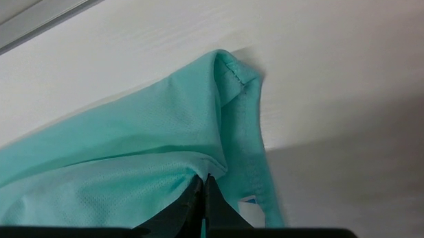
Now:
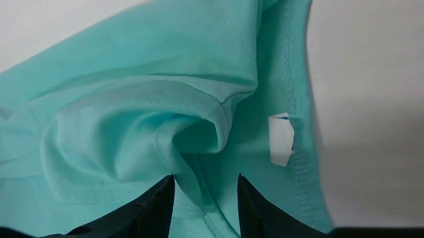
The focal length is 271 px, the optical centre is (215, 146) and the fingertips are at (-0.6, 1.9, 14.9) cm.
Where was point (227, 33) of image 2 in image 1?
[192, 128]
